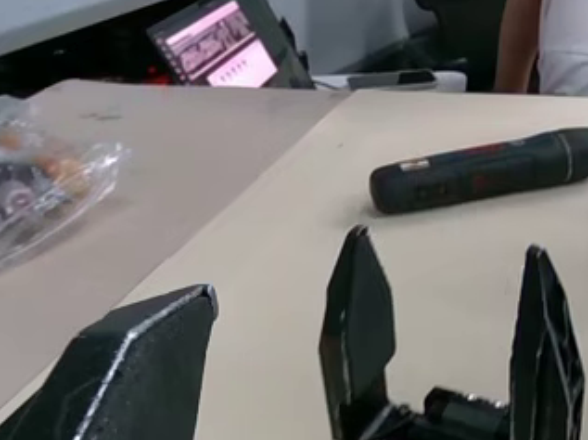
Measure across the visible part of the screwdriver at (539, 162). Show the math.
Actual size ~ 3.7 cm
Opposite edges: (535, 136), (544, 187)
Apparent size = sqrt((544 - 535)**2 + (187 - 136)**2) = 52 px
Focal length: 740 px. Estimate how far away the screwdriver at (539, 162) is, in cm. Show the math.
Distance from the camera = focal length * actual size / apparent size = 740 * 3.7 / 52 = 52.7 cm
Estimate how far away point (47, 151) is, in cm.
53.3
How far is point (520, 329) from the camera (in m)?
0.189
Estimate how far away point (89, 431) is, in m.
0.065
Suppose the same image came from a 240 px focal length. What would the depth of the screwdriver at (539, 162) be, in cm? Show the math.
Distance from the camera = focal length * actual size / apparent size = 240 * 3.7 / 52 = 17.1 cm
